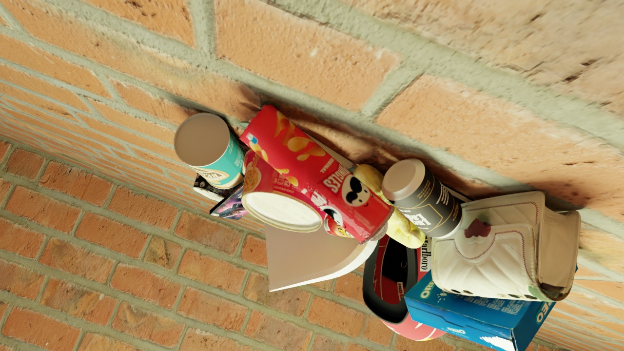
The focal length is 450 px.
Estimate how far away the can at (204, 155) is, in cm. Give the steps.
Opposite edges: (179, 125), (242, 179)
True size across the view ≈ 15.5 cm
Apparent size = sqrt((242 - 179)^2 + (179 - 125)^2) = 83 px
Distance from the camera = focal length * true size / apparent size = 450 * 15.5 / 83 = 84.0 cm
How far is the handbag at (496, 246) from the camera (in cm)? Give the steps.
Opposite edges: (431, 246), (579, 246)
True size across the view ≈ 21.6 cm
Apparent size = 579 - 431 = 148 px
Distance from the camera = focal length * true size / apparent size = 450 * 21.6 / 148 = 65.7 cm
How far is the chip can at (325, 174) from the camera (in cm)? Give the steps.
Opposite edges: (251, 118), (384, 233)
True size across the view ≈ 25.0 cm
Apparent size = sqrt((384 - 251)^2 + (233 - 118)^2) = 176 px
Distance from the camera = focal length * true size / apparent size = 450 * 25.0 / 176 = 63.9 cm
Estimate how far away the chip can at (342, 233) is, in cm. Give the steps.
Opposite edges: (323, 223), (386, 232)
True size across the view ≈ 11.2 cm
Apparent size = sqrt((386 - 323)^2 + (232 - 223)^2) = 64 px
Distance from the camera = focal length * true size / apparent size = 450 * 11.2 / 64 = 78.8 cm
